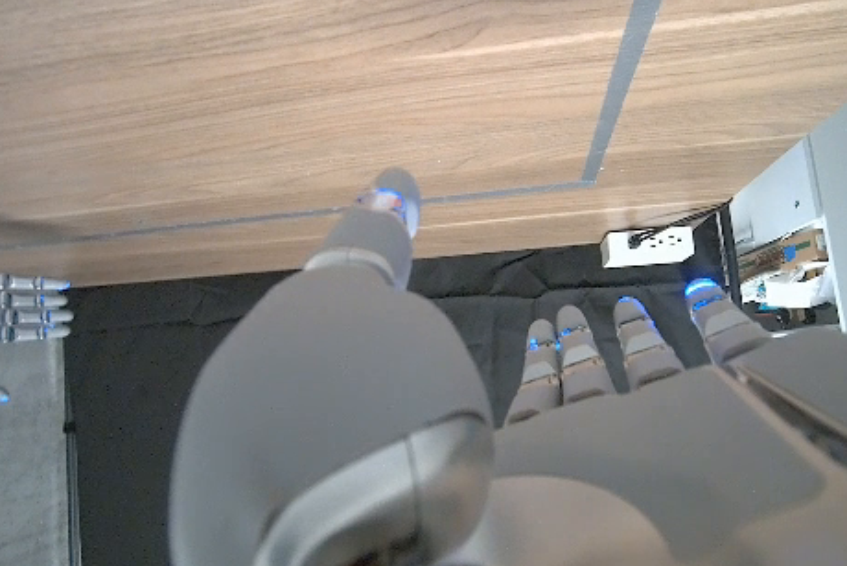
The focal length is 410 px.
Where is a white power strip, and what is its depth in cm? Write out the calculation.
Location: (656, 242)
Opposite edges: (600, 251), (692, 244)
Apparent size = √((692 − 600)² + (251 − 244)²) = 92 px
Real size ≈ 15.1 cm
Distance from the camera = focal length × real size / apparent size = 410 × 15.1 / 92 = 67.3 cm
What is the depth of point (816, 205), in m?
1.40
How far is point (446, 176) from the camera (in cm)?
48.1
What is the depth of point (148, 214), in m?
0.55
